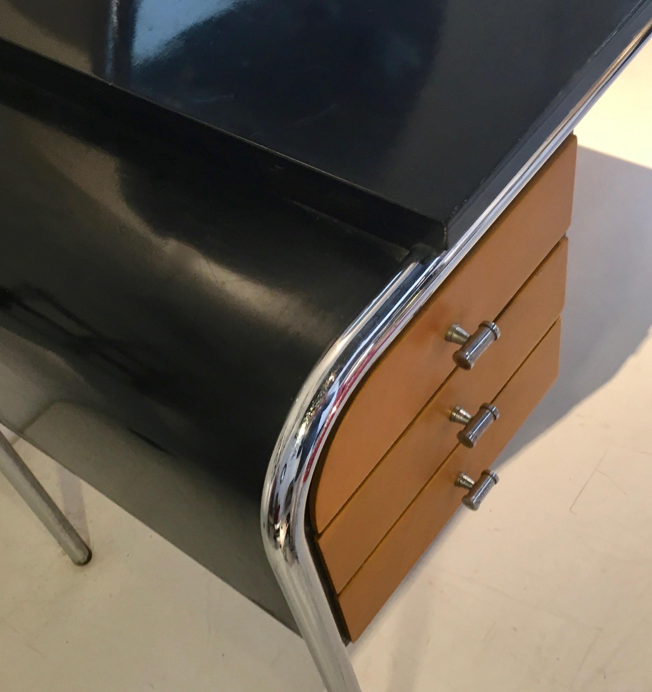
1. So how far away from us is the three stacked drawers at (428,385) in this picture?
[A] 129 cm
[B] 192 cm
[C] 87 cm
C
